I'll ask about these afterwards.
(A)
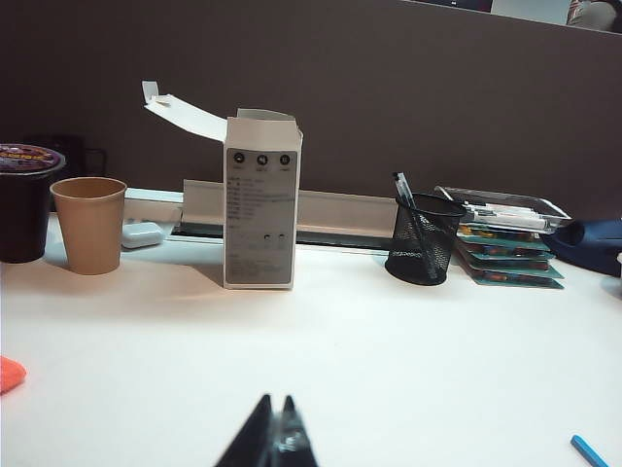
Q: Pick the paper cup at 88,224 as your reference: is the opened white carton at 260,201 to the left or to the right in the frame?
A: right
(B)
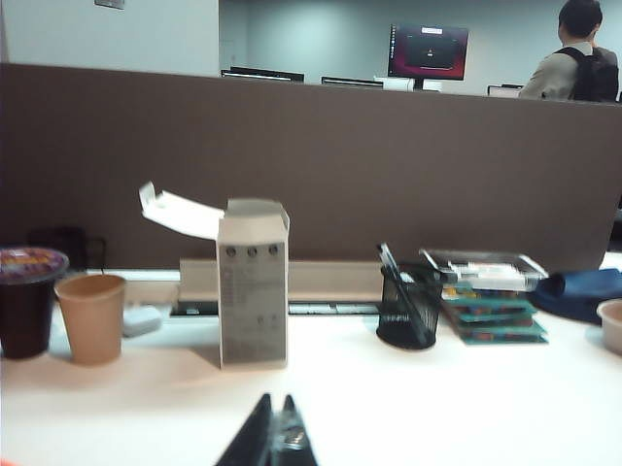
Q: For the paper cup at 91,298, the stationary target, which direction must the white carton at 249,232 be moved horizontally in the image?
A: left
